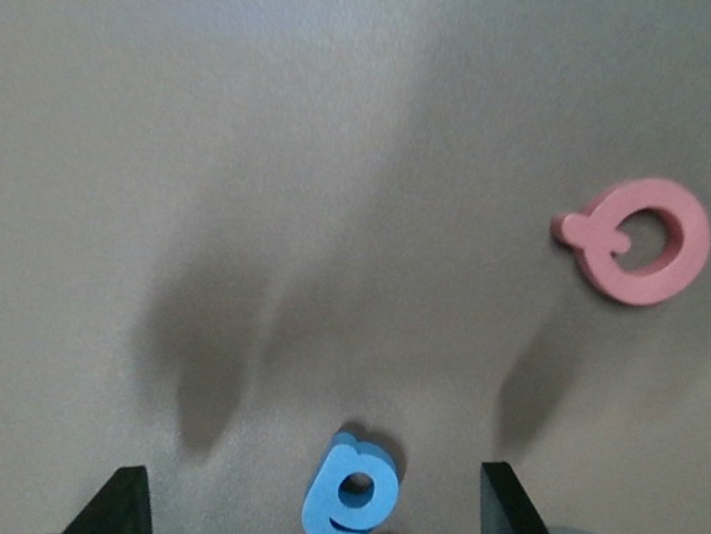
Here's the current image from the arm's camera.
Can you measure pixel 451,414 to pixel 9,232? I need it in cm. 13.4cm
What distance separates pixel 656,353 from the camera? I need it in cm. 15.6cm
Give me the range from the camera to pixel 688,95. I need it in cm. 14.5cm
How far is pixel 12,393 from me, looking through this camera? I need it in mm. 162mm
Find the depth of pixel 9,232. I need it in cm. 15.3cm
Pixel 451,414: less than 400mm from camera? yes
